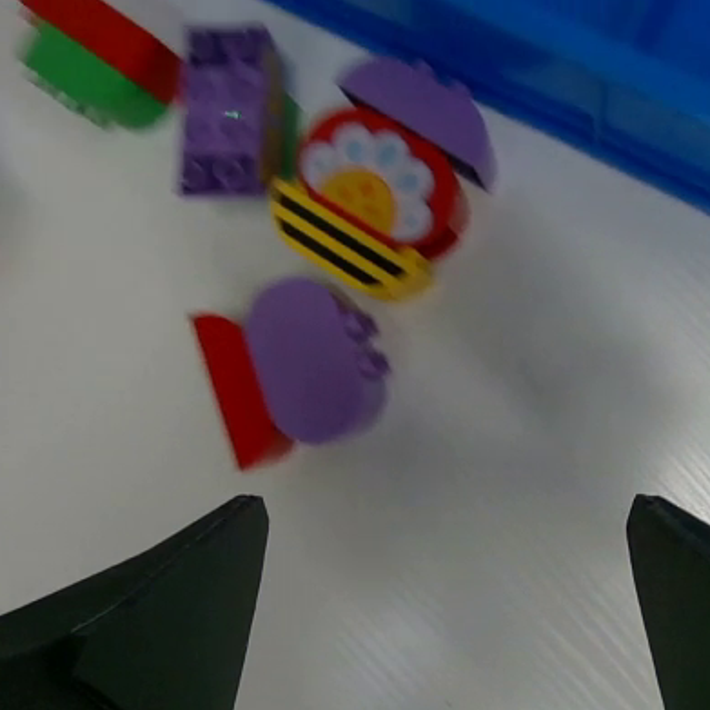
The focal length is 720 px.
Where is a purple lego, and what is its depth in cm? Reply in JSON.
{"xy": [322, 373], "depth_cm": 26.2}
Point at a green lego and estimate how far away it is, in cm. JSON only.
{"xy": [68, 69], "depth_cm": 27.9}
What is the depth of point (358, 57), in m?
0.289
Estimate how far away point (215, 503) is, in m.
0.303
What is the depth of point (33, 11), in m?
0.281
